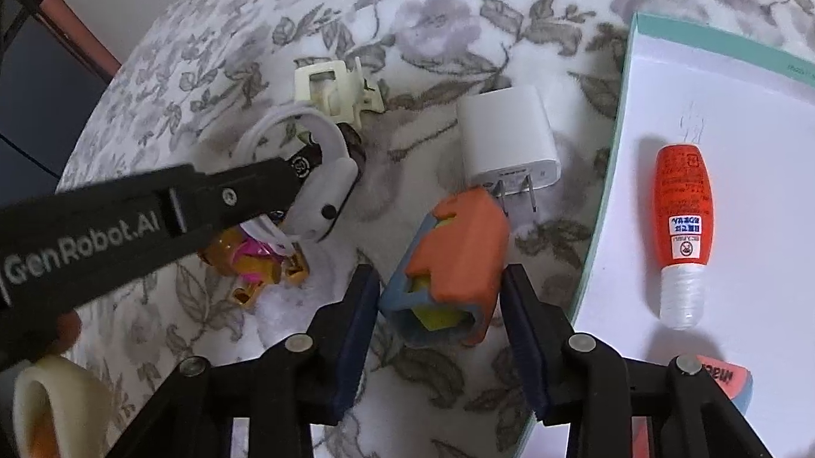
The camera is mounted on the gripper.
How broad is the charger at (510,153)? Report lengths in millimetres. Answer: About 40 mm, judging by the image.
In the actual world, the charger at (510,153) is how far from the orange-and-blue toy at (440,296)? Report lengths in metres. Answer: I get 0.076 m.
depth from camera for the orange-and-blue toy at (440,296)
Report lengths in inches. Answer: I'd estimate 3.9 in.
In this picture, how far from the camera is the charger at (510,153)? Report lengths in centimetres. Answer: 15.4 cm from the camera.
